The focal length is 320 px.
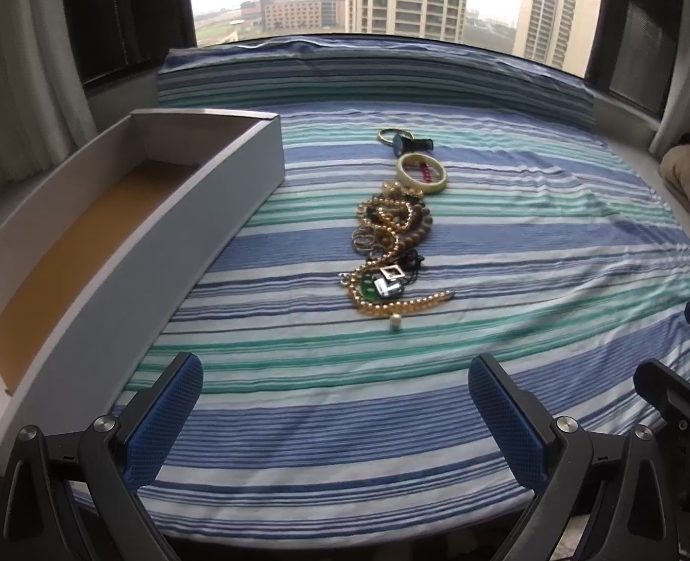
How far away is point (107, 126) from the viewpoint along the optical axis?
0.595m

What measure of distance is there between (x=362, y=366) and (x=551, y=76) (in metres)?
0.915

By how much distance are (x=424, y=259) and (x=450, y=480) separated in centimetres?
22.4

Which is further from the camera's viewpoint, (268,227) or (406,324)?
(268,227)

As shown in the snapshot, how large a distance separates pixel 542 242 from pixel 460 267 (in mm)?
147

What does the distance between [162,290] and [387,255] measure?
0.756 feet

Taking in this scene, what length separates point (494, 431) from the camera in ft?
0.293

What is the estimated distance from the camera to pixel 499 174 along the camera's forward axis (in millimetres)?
465

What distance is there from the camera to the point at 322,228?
37.0 centimetres

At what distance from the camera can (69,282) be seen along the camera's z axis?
304 mm

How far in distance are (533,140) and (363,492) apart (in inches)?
28.13

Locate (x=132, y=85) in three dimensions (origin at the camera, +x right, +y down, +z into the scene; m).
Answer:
(-0.518, -0.471, 0.538)

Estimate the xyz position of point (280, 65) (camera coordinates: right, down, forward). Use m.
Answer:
(-0.137, -0.465, 0.565)

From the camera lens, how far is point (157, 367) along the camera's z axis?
25.4 centimetres

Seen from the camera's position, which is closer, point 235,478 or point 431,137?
point 235,478

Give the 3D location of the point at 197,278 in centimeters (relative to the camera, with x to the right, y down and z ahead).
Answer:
(-15.7, -0.1, 31.4)

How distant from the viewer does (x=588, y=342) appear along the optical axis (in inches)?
10.90

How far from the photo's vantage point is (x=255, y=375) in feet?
0.844

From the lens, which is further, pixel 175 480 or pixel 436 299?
pixel 436 299

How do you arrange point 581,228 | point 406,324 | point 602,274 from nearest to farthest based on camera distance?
point 406,324 < point 602,274 < point 581,228

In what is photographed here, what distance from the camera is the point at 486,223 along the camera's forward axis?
1.271 ft

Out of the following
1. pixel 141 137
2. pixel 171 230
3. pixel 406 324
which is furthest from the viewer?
pixel 141 137

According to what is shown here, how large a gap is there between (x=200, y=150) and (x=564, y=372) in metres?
0.557
